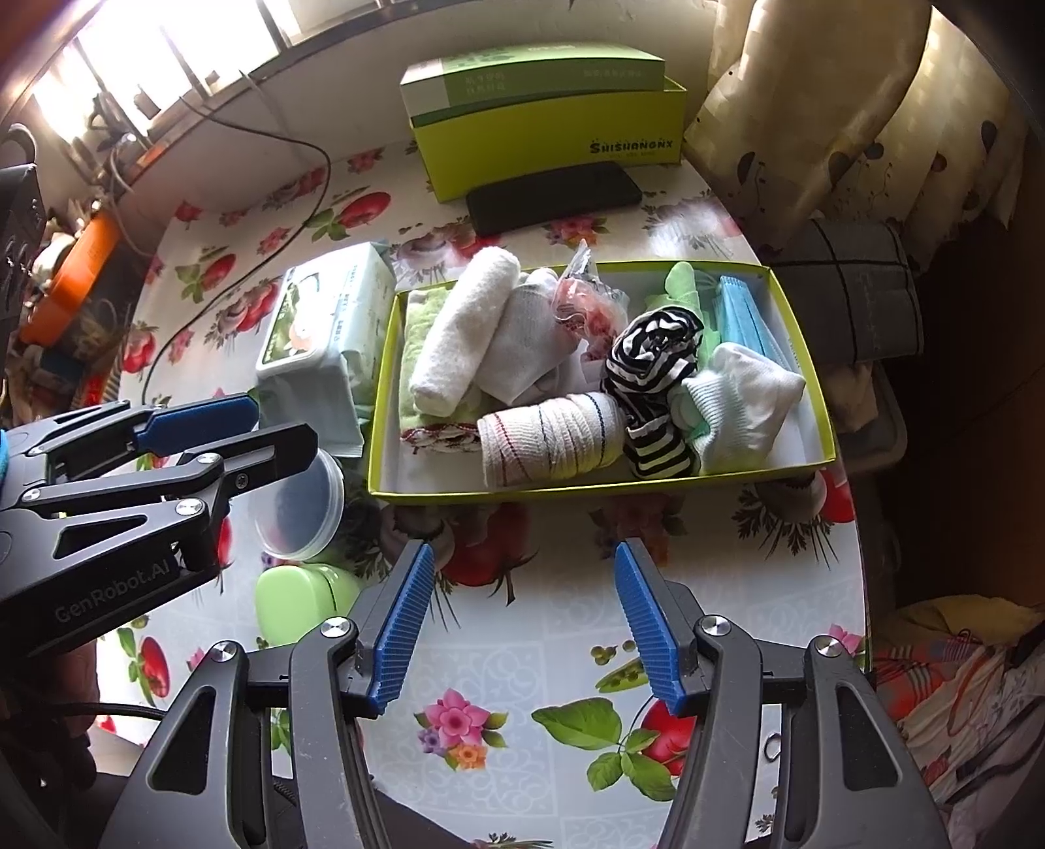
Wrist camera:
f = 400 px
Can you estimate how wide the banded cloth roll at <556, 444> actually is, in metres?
~0.044 metres

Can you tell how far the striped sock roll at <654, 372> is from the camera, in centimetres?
~19.5 centimetres

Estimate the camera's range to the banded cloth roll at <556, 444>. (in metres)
~0.205 metres

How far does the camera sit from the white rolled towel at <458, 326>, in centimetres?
~20.5 centimetres

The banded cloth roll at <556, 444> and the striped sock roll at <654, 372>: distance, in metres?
~0.063 metres

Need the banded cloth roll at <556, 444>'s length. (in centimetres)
~7.7 centimetres

